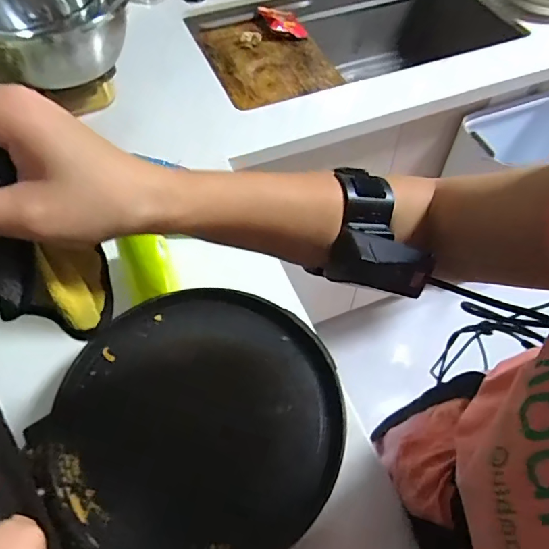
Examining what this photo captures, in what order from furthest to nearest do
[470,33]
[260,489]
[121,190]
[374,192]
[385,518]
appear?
[470,33] → [385,518] → [260,489] → [374,192] → [121,190]

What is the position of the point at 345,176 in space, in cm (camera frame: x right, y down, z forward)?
(4.7, -6.5, 31.0)

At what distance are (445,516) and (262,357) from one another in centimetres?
22.6

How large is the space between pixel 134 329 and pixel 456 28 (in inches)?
45.84

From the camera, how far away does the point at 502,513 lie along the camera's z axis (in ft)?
0.835

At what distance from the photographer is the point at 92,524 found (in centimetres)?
40.2

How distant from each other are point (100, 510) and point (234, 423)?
0.472 feet

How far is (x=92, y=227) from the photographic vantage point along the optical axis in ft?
0.729

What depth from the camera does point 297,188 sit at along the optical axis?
11.50 inches

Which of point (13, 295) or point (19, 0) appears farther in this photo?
point (19, 0)

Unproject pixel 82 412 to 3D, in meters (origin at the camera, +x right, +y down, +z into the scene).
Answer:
(-0.193, 0.139, 0.463)

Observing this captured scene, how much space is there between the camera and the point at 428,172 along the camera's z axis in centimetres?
95.0

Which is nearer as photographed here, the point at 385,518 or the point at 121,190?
the point at 121,190

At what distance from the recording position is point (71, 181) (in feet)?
0.702

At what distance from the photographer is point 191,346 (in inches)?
20.04

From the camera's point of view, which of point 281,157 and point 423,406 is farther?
point 281,157

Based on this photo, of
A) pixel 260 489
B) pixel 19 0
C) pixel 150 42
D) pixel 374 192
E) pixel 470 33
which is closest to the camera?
pixel 374 192

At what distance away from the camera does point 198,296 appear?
1.712 ft

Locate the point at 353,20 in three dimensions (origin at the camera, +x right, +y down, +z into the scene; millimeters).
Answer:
(190, -608, 1132)

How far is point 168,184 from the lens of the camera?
9.74 inches

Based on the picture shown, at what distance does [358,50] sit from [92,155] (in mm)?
1141

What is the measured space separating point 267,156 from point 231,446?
0.466 m

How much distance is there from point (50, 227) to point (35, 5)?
66.7cm
